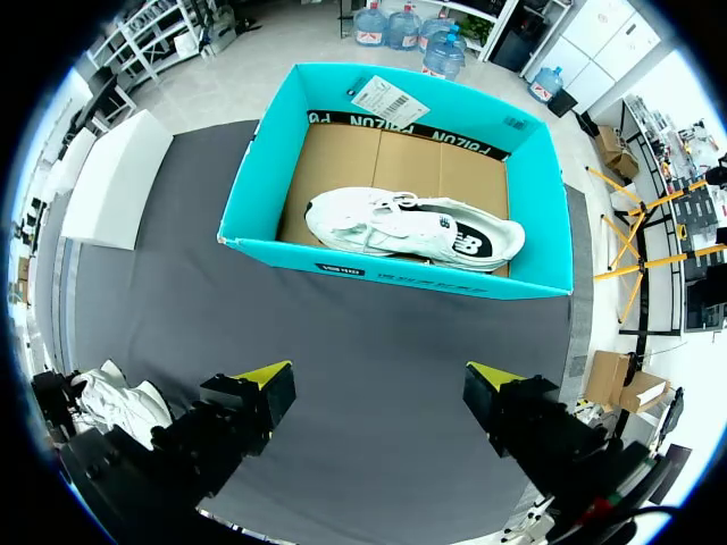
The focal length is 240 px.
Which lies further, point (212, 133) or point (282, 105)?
point (212, 133)

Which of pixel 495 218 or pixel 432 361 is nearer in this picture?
pixel 495 218

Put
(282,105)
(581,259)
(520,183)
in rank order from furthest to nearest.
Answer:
(581,259), (520,183), (282,105)

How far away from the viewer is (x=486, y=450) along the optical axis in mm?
343

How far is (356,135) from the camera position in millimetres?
376

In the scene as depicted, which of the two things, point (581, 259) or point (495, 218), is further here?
point (581, 259)

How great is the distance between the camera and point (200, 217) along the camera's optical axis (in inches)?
13.49

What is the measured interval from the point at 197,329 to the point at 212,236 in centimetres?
16.7

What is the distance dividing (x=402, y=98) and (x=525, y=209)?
0.27 m

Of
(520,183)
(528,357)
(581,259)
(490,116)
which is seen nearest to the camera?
(490,116)

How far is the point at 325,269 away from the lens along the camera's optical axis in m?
0.30

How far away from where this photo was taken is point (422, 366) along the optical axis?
352 mm

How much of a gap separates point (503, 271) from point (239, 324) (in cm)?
45.2

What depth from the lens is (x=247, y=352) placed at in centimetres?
32.8

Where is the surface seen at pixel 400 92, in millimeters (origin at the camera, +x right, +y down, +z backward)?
(30, -284, -280)

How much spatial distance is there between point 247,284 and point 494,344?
423 mm

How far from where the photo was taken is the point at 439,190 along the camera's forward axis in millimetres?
381

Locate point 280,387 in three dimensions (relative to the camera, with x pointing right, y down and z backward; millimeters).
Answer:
(-43, 46, -88)

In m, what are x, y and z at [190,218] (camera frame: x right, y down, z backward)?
(-0.366, -0.117, -0.340)

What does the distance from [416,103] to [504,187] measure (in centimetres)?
22.9

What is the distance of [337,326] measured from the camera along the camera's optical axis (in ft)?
1.14

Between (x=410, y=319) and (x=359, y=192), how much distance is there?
20.0 centimetres

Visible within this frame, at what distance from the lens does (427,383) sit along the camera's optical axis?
350mm
